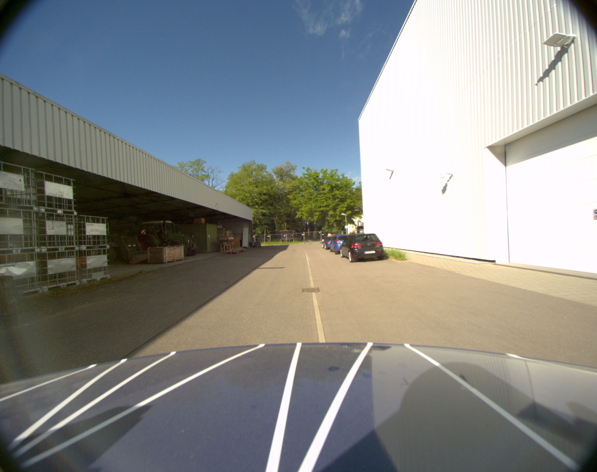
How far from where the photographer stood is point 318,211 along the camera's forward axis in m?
39.3

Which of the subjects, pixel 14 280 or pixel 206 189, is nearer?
pixel 14 280

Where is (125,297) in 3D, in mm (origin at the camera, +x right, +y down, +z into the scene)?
(-5020, 1701, 6056)

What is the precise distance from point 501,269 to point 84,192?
23.0 m

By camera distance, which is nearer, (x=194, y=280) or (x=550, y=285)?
(x=550, y=285)

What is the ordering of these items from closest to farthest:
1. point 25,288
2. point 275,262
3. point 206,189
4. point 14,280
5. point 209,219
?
point 14,280 → point 25,288 → point 275,262 → point 206,189 → point 209,219

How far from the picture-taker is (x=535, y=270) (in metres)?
6.92

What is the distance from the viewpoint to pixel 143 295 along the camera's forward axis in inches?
245

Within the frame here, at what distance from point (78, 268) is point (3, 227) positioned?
2131mm

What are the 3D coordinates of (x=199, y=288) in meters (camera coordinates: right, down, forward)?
(-3.28, 1.64, 6.87)

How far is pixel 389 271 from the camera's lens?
8.49 m

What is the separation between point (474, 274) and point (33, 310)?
12401mm

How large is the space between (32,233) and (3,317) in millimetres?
2548

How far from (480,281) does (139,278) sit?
12.3 m

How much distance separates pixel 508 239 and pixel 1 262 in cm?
1670

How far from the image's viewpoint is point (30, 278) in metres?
5.63

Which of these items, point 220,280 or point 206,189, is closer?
point 220,280

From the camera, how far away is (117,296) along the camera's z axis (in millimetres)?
6170

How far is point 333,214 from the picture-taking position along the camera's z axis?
3872 cm

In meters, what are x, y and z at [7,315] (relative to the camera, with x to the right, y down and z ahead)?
(-6.12, 1.61, 4.39)

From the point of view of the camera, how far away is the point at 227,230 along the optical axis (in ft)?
92.9

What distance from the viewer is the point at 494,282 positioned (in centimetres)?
600

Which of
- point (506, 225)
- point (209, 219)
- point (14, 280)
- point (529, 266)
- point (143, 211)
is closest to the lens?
point (14, 280)
